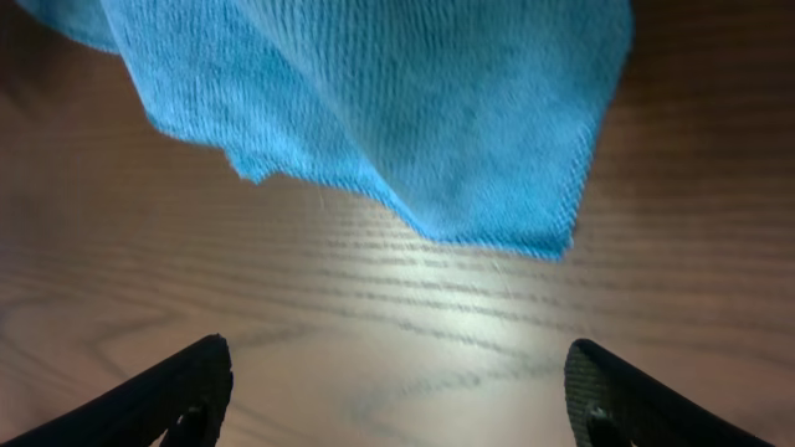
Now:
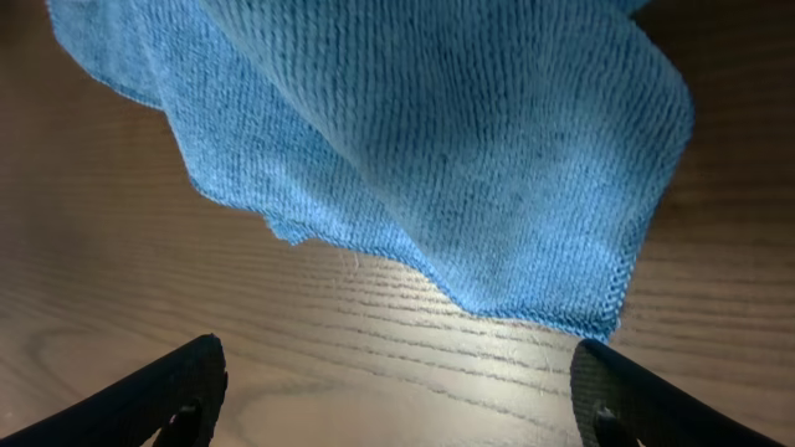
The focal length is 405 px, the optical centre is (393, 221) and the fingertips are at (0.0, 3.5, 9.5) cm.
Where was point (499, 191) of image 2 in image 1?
[452, 104]
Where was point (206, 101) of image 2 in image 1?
[158, 26]
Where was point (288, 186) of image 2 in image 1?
[247, 116]
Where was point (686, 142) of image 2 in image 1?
[627, 53]
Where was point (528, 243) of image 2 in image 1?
[485, 166]
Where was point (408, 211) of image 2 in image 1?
[362, 124]
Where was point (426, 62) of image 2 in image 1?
out of view
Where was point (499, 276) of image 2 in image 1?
[459, 200]
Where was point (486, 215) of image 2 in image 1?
[440, 130]
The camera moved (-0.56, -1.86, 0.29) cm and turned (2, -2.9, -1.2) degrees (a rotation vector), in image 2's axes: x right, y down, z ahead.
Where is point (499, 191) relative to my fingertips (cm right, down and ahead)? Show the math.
Same point in image 1: (452, 104)
Lens distortion: small
Without the rotation = (452, 104) rotated by (-2, 2.9, 1.2) degrees = (475, 120)
Shift in y = 120 - 191 = -71 px
Pixels from centre = 120 - 221 = -101 px
Depth = (focal length * move down - pixels from centre * move ahead) / shift = (405 * (-1.86) - (-101) * 0.29) / (-71) = (-753.3 - (-29.29)) / (-71) = -724.01 / (-71) = 10.2 cm
Right of the camera = (x - centre x) * depth / focal length = (499 - 393) * 10.2 / 405 = 2.7 cm
Down from the camera = (y - centre y) * depth / focal length = (191 - 221) * 10.2 / 405 = -0.8 cm
Offset = (right, down, depth) - fingertips = (2.7, -0.8, 10.2) - (0.0, 3.5, 9.5) = (2.7, -4.3, 0.7) cm
Between the fingers? no
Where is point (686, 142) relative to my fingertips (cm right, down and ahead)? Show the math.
Same point in image 1: (627, 53)
Lens distortion: small
Without the rotation = (627, 53) rotated by (-2, 2.9, 1.2) degrees = (655, 70)
Shift in y = 70 - 142 = -72 px
Pixels from centre = 70 - 221 = -151 px
Depth = (focal length * move down - pixels from centre * move ahead) / shift = (405 * (-1.86) - (-151) * 0.29) / (-72) = (-753.3 - (-43.79)) / (-72) = -709.51 / (-72) = 9.9 cm
Right of the camera = (x - centre x) * depth / focal length = (686 - 393) * 9.9 / 405 = 7.2 cm
Down from the camera = (y - centre y) * depth / focal length = (142 - 221) * 9.9 / 405 = -1.9 cm
Offset = (right, down, depth) - fingertips = (7.2, -1.9, 9.9) - (0.0, 3.5, 9.5) = (7.2, -5.4, 0.4) cm
Between the fingers? no
